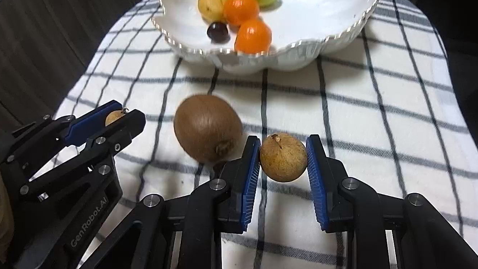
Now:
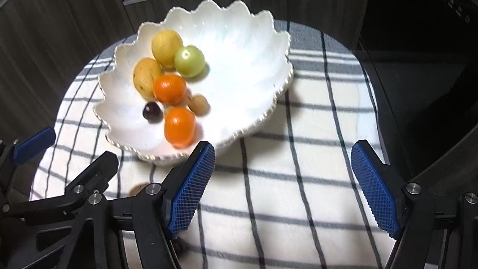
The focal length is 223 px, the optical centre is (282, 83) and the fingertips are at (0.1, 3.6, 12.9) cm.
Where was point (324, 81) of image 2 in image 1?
[397, 26]
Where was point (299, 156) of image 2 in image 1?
[380, 85]
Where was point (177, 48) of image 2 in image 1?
out of view
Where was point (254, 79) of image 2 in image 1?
[330, 12]
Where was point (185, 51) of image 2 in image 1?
out of view
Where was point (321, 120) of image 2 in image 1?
[398, 56]
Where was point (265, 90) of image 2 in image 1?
[343, 18]
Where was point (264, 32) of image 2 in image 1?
out of view
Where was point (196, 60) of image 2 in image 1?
out of view
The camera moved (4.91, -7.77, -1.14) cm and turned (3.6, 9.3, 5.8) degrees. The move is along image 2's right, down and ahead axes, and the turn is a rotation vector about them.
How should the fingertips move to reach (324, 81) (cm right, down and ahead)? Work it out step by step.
Same point in image 1: (397, 26)
Lens distortion: too large to triangulate
Depth by eye ≈ 32.9 cm
Right of the camera = (x - centre x) * depth / focal length = (324 - 282) * 32.9 / 223 = 6.2 cm
Down from the camera = (y - centre y) * depth / focal length = (81 - 83) * 32.9 / 223 = -0.3 cm
From the fingertips = (right, down, depth) - fingertips = (6.2, -0.3, 32.9) - (0.1, 3.6, 12.9) = (6.1, -3.9, 20.0) cm
Between the fingers? no
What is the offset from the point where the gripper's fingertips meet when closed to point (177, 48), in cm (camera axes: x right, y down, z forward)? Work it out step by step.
Same point in image 1: out of view, so can't triangulate
Depth by eye ≈ 31.6 cm
Right of the camera ≈ -16.3 cm
Down from the camera ≈ -5.4 cm
From the fingertips = (right, down, depth) - fingertips = (-16.3, -5.4, 31.6) - (0.1, 3.6, 12.9) = (-16.4, -9.0, 18.7) cm
Between the fingers? no
